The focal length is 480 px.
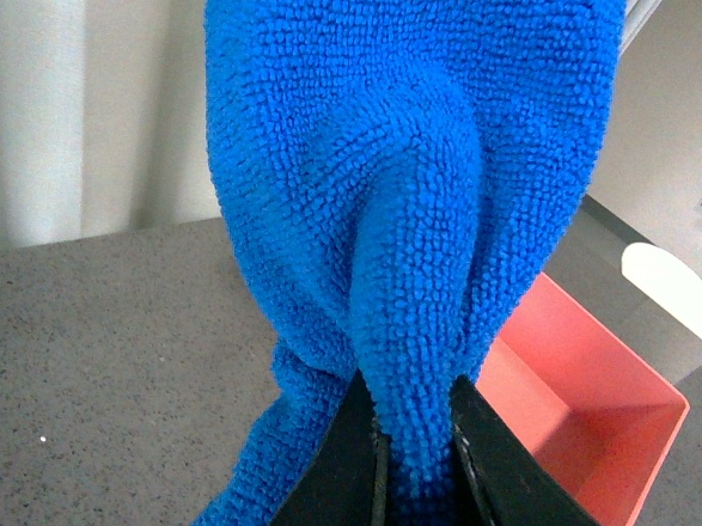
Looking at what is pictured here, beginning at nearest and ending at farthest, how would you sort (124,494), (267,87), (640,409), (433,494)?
(433,494)
(267,87)
(124,494)
(640,409)

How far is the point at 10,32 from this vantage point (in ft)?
1.055

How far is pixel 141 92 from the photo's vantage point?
1.378 feet

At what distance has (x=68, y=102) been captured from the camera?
1.181 ft

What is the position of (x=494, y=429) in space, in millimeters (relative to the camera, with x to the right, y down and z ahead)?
(21, 25, 71)

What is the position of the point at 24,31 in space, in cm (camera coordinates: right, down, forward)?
(-22.0, -15.6, 32.1)

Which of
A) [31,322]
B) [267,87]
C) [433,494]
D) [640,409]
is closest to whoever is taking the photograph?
[433,494]

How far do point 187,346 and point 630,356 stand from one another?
437 millimetres

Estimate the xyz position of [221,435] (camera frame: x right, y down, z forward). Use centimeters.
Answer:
(-10.0, 13.3, 36.9)

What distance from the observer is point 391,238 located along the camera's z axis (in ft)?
0.255

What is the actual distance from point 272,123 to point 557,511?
0.079m

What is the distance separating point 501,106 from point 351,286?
0.049 metres

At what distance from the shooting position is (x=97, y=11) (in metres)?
0.333

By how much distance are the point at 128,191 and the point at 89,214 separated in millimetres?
44

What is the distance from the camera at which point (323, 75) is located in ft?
0.311

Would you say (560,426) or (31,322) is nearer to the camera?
(31,322)

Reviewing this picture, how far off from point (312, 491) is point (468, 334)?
0.125 ft

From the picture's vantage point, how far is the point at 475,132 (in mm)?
96

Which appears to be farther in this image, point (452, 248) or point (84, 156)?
point (84, 156)

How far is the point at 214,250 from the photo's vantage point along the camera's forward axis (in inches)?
20.79

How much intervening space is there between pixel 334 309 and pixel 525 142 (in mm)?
50

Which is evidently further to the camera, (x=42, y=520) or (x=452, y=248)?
(x=42, y=520)

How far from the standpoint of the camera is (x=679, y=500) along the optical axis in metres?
0.490
